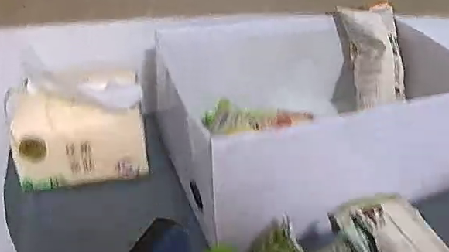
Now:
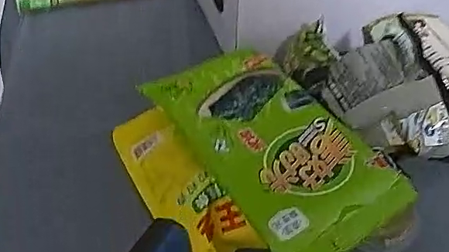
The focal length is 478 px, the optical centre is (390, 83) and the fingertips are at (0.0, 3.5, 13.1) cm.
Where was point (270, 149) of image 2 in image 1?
out of view
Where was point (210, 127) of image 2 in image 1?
out of view
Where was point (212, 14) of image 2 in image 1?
[194, 206]
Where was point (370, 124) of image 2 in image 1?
out of view
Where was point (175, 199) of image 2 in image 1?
out of view
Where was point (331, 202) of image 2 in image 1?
out of view
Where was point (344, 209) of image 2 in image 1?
out of view
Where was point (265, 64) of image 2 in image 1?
out of view
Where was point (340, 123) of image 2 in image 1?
out of view
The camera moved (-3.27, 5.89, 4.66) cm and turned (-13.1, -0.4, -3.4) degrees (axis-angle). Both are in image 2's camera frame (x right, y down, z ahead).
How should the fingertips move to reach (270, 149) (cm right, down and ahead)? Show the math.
Match in image 1: out of view, so can't triangulate
Depth by eye ≈ 22.3 cm
Right of the camera ≈ -5.8 cm
Down from the camera ≈ 3.2 cm
Offset = (right, down, depth) - fingertips = (-5.8, 3.2, 22.3) - (0.0, 3.5, 13.1) = (-5.8, -0.3, 9.2) cm
Between the fingers? no
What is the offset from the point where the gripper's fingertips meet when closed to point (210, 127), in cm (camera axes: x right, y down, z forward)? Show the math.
Match in image 1: out of view, so can't triangulate
Depth by eye ≈ 22.5 cm
Right of the camera ≈ -8.9 cm
Down from the camera ≈ 2.2 cm
Offset = (right, down, depth) - fingertips = (-8.9, 2.2, 22.5) - (0.0, 3.5, 13.1) = (-8.9, -1.3, 9.4) cm
Between the fingers? no
